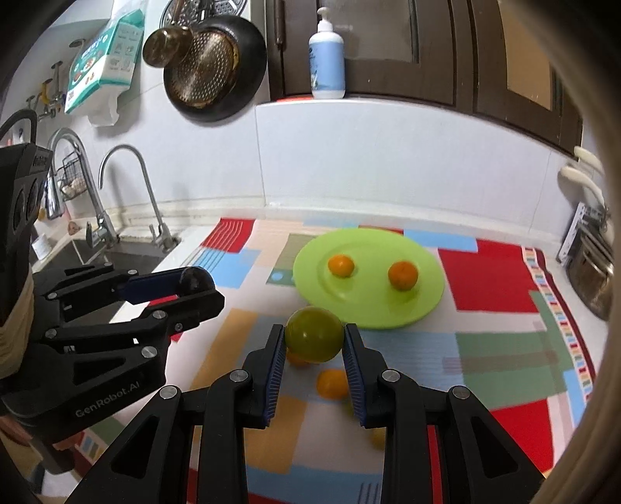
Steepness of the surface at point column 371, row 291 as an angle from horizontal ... 1°
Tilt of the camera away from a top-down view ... 55°
